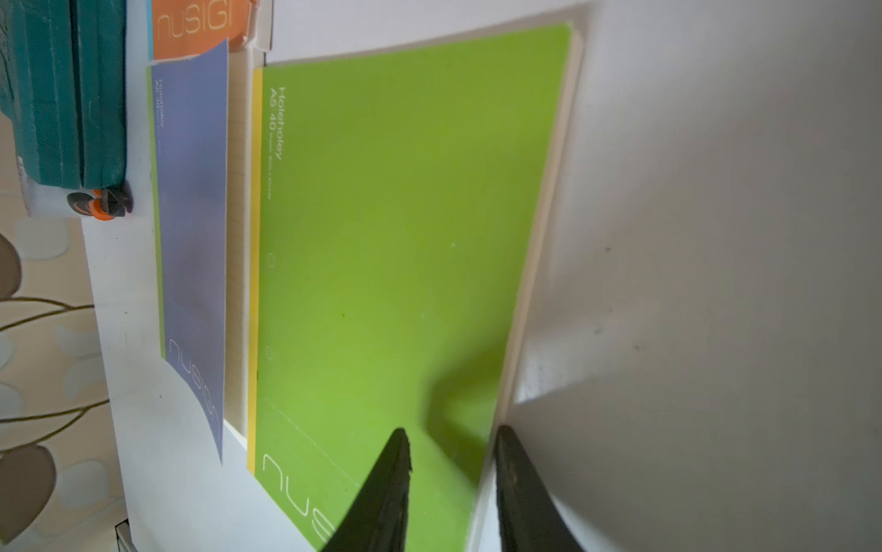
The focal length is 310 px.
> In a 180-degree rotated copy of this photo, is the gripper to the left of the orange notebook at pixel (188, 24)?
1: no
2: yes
2
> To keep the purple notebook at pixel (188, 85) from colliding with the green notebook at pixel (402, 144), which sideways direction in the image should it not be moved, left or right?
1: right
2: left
1
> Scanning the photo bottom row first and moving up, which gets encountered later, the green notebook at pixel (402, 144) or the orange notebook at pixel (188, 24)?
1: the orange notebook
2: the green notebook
1
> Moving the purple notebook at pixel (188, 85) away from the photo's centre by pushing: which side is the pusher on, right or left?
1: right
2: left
1
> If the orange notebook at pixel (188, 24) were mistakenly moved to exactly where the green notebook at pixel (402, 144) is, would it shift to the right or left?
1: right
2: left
1
